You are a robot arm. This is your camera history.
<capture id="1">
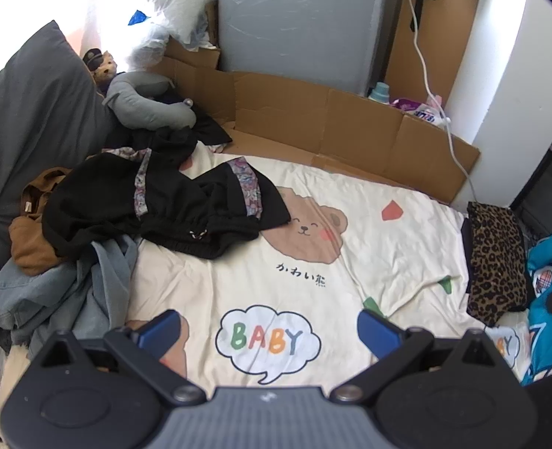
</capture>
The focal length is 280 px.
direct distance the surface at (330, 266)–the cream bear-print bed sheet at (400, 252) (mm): 180
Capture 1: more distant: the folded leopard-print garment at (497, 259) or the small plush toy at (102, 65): small plush toy
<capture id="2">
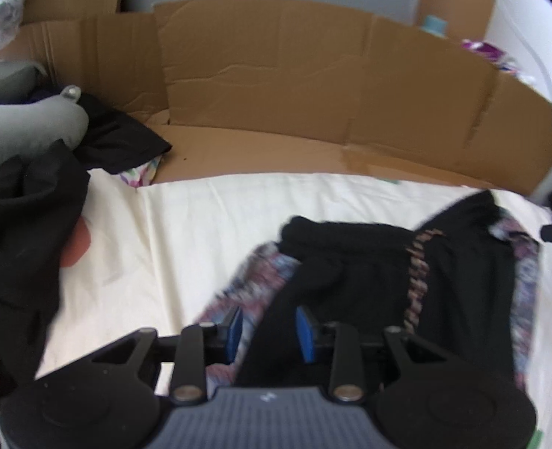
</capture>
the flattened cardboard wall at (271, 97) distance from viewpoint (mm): 379
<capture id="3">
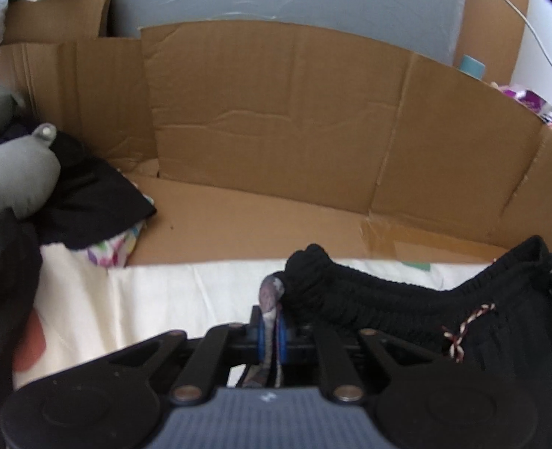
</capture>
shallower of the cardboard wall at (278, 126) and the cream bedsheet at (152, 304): cream bedsheet
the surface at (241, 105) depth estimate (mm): 293
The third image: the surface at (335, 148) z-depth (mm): 310
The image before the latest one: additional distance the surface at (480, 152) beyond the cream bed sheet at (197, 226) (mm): 96
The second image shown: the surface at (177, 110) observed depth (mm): 409
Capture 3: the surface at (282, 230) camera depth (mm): 324
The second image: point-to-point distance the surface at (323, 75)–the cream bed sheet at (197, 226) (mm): 270
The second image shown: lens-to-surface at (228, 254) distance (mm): 256
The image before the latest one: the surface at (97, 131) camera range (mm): 308
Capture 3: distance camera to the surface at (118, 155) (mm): 357
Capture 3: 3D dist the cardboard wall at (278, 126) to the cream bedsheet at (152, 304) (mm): 231
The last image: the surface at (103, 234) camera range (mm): 241
